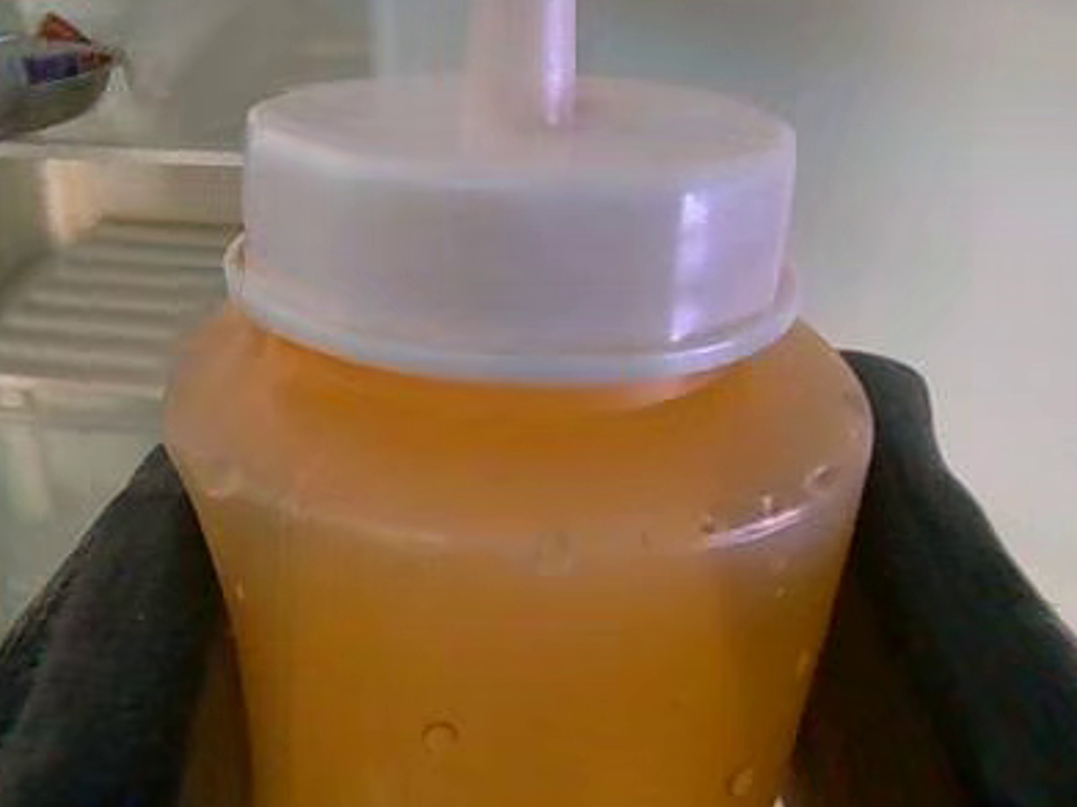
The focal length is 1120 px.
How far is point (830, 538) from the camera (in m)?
0.065
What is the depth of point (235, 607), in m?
0.068
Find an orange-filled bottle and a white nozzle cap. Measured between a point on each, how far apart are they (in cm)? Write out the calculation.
Orange-filled bottle: pixel (519, 442), depth ~ 6.2 cm
White nozzle cap: pixel (502, 221), depth ~ 5.7 cm
Difference across the image ~ 1.2 cm
Depth difference = 6.2 - 5.7 = 0.5 cm
Distance = sqrt(difference across the image**2 + depth difference**2) = sqrt(1.2**2 + 0.5**2) = 1.3 cm
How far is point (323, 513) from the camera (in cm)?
6.1
